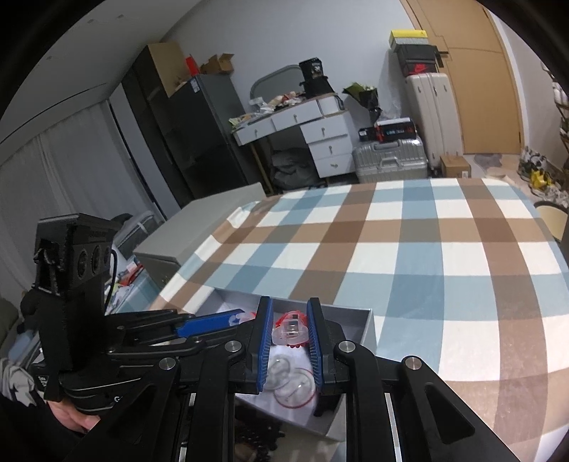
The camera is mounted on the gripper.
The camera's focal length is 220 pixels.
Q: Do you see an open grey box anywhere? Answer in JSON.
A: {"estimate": true}
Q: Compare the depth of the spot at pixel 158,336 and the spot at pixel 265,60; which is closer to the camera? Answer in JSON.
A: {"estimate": "spot at pixel 158,336"}
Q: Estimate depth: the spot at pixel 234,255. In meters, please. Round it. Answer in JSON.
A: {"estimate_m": 0.43}
